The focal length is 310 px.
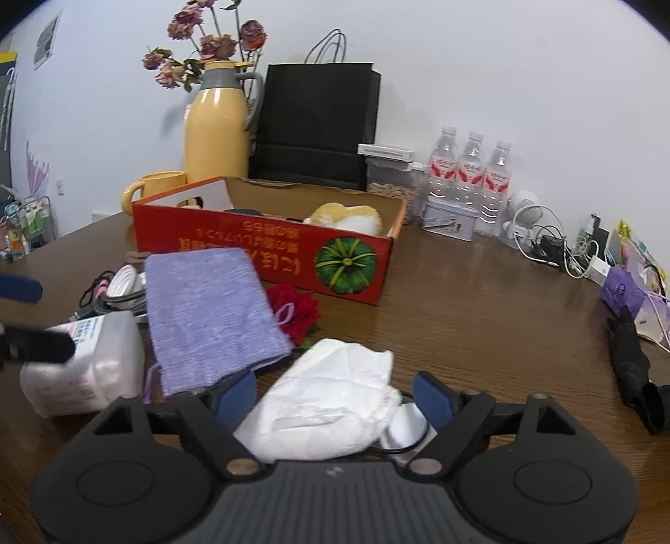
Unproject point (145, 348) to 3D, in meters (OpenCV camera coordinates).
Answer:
(-0.152, 0.037, 0.213)

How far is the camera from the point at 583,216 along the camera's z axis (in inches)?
22.21

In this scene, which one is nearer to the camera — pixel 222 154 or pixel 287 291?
pixel 287 291

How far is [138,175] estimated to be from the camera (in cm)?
91.0

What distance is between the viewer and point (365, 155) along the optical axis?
542mm

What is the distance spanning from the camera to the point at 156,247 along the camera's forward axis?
34.5cm

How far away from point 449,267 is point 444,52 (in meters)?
0.530

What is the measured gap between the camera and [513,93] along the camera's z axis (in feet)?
1.646

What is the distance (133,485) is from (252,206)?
54.4 centimetres

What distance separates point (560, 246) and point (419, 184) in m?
0.350

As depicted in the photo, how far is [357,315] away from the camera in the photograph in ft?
0.953

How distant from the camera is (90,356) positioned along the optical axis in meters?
0.137

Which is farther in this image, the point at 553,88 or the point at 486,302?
the point at 553,88

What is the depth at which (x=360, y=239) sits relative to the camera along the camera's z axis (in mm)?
277

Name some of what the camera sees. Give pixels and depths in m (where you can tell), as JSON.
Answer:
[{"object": "red fabric rose", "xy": [297, 312], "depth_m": 0.232}, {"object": "crumpled white cloth", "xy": [330, 393]}, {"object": "black umbrella", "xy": [632, 368]}]

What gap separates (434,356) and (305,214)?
1.169ft

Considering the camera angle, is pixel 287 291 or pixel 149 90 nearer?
pixel 287 291

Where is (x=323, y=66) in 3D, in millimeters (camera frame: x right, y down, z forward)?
(-27, -496, 519)
